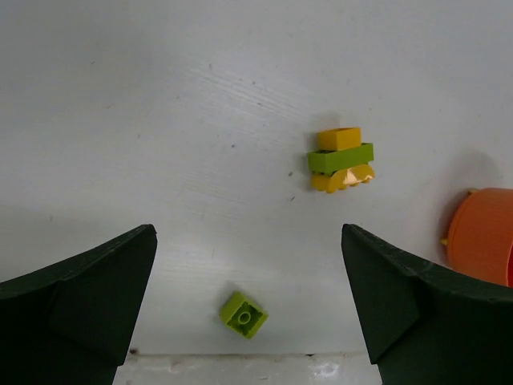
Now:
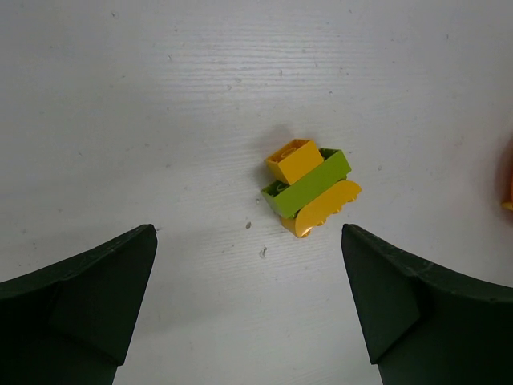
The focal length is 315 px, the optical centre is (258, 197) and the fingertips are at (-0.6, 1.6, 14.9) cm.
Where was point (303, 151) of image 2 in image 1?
[352, 132]
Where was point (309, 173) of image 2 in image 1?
[350, 149]
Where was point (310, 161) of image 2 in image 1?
[354, 141]
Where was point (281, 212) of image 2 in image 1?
[325, 167]
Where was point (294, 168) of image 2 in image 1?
[343, 140]
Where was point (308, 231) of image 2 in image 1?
[334, 190]
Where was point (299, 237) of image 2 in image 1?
[327, 191]
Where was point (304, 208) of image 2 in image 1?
[338, 171]
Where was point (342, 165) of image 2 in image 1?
[369, 154]
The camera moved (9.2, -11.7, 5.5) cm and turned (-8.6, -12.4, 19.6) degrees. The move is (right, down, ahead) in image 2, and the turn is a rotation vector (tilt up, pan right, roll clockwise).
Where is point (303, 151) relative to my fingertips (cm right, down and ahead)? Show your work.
In image 1: (352, 132)
Lens distortion: small
Without the rotation = (352, 132) rotated by (8.6, 12.4, -19.6) degrees = (398, 28)
Shift in y = 28 - 151 = -123 px
Pixels from centre = 28 - 197 = -169 px
Depth = (focal length × move down - pixels from centre × move ahead) / shift = (315 × (-11.7) - (-169) × 5.5) / (-123) = (-3685.5 - (-929.5)) / (-123) = -2756 / (-123) = 22.4 cm
Right of the camera = (x - centre x) × depth / focal length = (303 - 258) × 22.4 / 315 = 3.2 cm
Down from the camera = (y - centre y) × depth / focal length = (151 - 197) × 22.4 / 315 = -3.3 cm
Offset = (right, down, depth) - fingertips = (3.2, -3.3, 22.4) - (-0.6, 1.6, 14.9) = (3.8, -4.9, 7.5) cm
Between the fingers? no
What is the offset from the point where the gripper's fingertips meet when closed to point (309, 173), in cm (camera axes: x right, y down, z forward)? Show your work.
In image 1: (350, 149)
Lens distortion: small
Without the rotation = (350, 149) rotated by (8.6, 12.4, -19.6) degrees = (401, 48)
Shift in y = 48 - 173 = -125 px
Pixels from centre = 48 - 197 = -149 px
Depth = (focal length × move down - pixels from centre × move ahead) / shift = (315 × (-11.7) - (-149) × 5.5) / (-125) = (-3685.5 - (-819.5)) / (-125) = -2866 / (-125) = 22.9 cm
Right of the camera = (x - centre x) × depth / focal length = (309 - 258) × 22.9 / 315 = 3.7 cm
Down from the camera = (y - centre y) × depth / focal length = (173 - 197) × 22.9 / 315 = -1.7 cm
Offset = (right, down, depth) - fingertips = (3.7, -1.7, 22.9) - (-0.6, 1.6, 14.9) = (4.3, -3.3, 8.0) cm
Between the fingers? no
